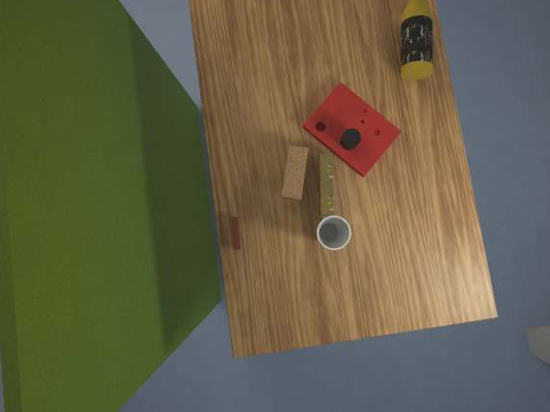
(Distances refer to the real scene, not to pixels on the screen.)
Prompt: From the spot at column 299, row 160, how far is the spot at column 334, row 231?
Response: 17.6 cm

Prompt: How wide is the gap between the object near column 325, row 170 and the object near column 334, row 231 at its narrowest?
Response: 1.0 cm

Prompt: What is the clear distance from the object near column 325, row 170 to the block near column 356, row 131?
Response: 0.8 cm

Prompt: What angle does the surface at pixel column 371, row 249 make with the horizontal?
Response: 0°

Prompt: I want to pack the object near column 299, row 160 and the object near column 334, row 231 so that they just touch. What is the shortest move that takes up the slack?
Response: 6.5 cm

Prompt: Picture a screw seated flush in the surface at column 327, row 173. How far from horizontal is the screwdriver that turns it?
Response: 90°

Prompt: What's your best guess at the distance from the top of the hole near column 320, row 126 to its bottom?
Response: 1.6 cm

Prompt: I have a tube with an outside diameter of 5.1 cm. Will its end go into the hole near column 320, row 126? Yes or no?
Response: No

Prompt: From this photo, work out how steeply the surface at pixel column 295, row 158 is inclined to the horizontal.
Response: 0°

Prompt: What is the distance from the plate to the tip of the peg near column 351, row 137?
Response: 4.1 cm

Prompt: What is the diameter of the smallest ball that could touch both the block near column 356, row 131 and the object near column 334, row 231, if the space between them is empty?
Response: 12.0 cm

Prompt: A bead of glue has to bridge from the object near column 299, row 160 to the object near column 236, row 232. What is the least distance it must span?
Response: 10.5 cm

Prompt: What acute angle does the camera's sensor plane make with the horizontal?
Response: 4°

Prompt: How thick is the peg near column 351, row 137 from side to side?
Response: 3.9 cm

